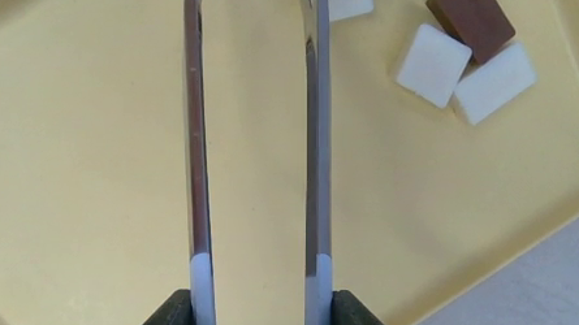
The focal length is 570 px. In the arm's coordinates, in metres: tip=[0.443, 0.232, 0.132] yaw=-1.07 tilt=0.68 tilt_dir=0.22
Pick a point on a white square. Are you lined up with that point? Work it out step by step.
White square: at (436, 57)
Going straight down, the gripper lands at: (211, 217)
Gap right in the picture ≈ 0.095 m
Gap up in the picture ≈ 0.069 m
Picture right, in the arm's axes = (cos(yaw), sin(yaw)) = (cos(-1.07), sin(-1.07)) = (0.480, -0.877)
Picture up, in the arm's axes = (-sin(yaw), cos(yaw)) = (0.877, 0.480)
Move = gap right * picture right + gap up * picture up = 0.095 * (0.480, -0.877) + 0.069 * (0.877, 0.480) = (0.106, -0.050) m
Target = tip + move = (0.443, 0.232) + (0.106, -0.050) = (0.549, 0.182) m
Distance to move = sqrt(0.106^2 + (-0.050)^2) = 0.117 m
Lined up (within 0.02 m)? 0.117 >= 0.02, so no
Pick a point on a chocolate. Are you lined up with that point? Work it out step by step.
Chocolate: at (463, 5)
Going straight down, the gripper lands at: (211, 217)
Gap right in the picture ≈ 0.105 m
Gap up in the picture ≈ 0.091 m
Picture right, in the arm's axes = (cos(yaw), sin(yaw)) = (cos(-1.07), sin(-1.07)) = (0.480, -0.877)
Picture up, in the arm's axes = (-sin(yaw), cos(yaw)) = (0.877, 0.480)
Move = gap right * picture right + gap up * picture up = 0.105 * (0.480, -0.877) + 0.091 * (0.877, 0.480) = (0.130, -0.048) m
Target = tip + move = (0.443, 0.232) + (0.130, -0.048) = (0.573, 0.184) m
Distance to move = sqrt(0.130^2 + (-0.048)^2) = 0.139 m
Lined up (within 0.02 m)? 0.139 >= 0.02, so no
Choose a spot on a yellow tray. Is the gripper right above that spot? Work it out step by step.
Yellow tray: at (4, 138)
Going straight down, the gripper lands at: (211, 217)
Gap right in the picture ≈ -0.083 m
Gap up in the picture ≈ 0.038 m
Picture right, in the arm's axes = (cos(yaw), sin(yaw)) = (cos(-1.07), sin(-1.07)) = (0.480, -0.877)
Picture up, in the arm's axes = (-sin(yaw), cos(yaw)) = (0.877, 0.480)
Move = gap right * picture right + gap up * picture up = -0.083 * (0.480, -0.877) + 0.038 * (0.877, 0.480) = (-0.007, 0.091) m
Target = tip + move = (0.443, 0.232) + (-0.007, 0.091) = (0.436, 0.323) m
Distance to move = sqrt((-0.007)^2 + 0.091^2) = 0.091 m
Lined up (within 0.02 m)? 0.091 >= 0.02, so no
